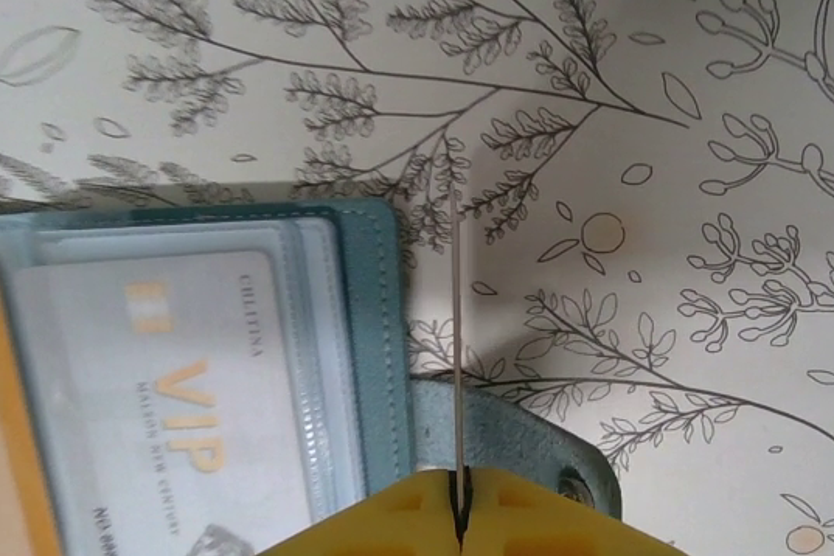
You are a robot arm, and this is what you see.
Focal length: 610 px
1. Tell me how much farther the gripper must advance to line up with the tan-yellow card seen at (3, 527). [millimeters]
Still 36 millimeters.
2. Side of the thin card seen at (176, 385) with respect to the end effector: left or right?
left
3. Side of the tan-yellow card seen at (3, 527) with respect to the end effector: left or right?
I'm going with left.
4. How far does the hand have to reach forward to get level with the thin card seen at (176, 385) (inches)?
Around 1.5 inches to go.
